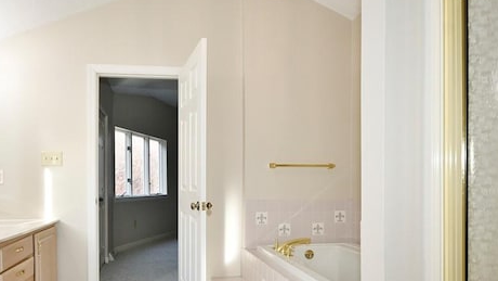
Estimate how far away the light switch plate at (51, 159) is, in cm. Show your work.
Opposite edges: (40, 158), (62, 158)
Physical span ~ 18.2 cm
Span in pixels = 62 - 40 = 22 px
Focal length ~ 330 px
Distance from the camera = focal length * physical span / span in pixels = 330 * 18.2 / 22 = 273.0 cm
